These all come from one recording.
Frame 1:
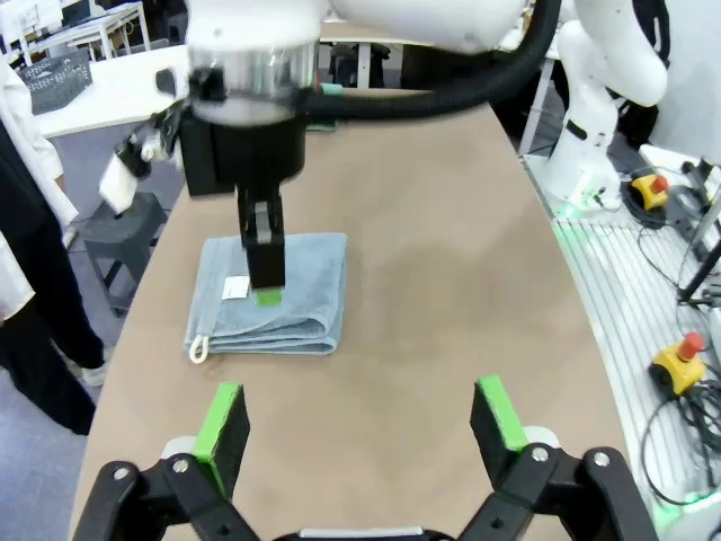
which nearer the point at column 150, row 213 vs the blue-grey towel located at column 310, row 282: the blue-grey towel located at column 310, row 282
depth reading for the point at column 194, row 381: 416 millimeters
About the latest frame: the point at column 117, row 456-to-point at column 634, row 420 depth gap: 172 millimeters
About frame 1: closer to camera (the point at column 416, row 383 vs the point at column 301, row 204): the point at column 416, row 383
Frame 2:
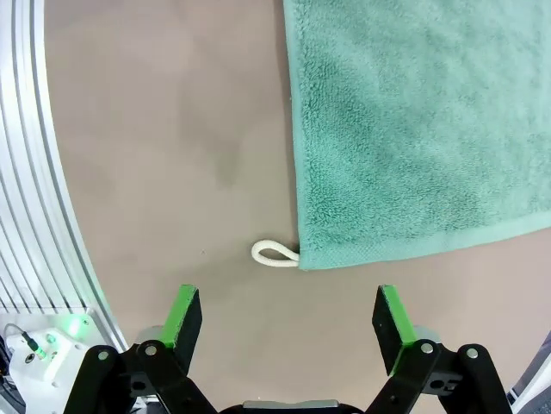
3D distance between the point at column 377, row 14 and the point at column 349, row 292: 194 millimeters
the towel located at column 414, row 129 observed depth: 182 millimeters
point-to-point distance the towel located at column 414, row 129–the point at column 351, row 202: 63 millimeters
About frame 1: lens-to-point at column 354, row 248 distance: 551 millimeters
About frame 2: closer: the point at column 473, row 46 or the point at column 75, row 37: the point at column 75, row 37
